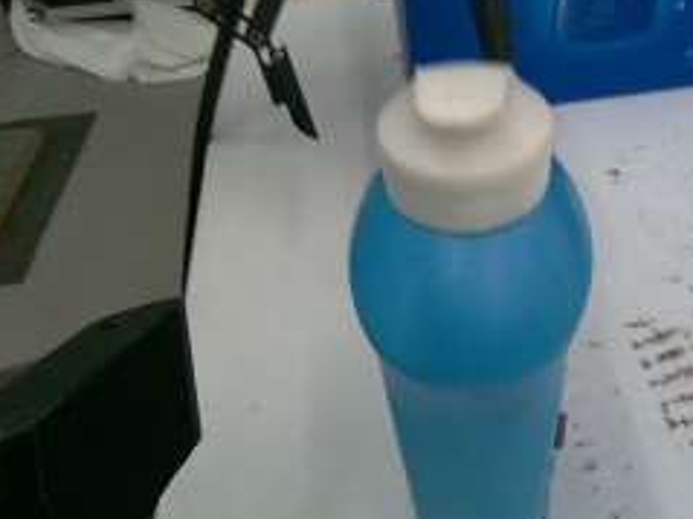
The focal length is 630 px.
the cap breadth (centimetres)	2.9
the floor mat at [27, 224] distance from viewpoint (centimetres)	140.3
Euclidean the floor mat–the cap at [465, 140] (centimetres)	160.2
deeper object, the cap vs the box	box
3D dist the box at [610, 10] to the bottle at [474, 358] (centimetres)	34.7
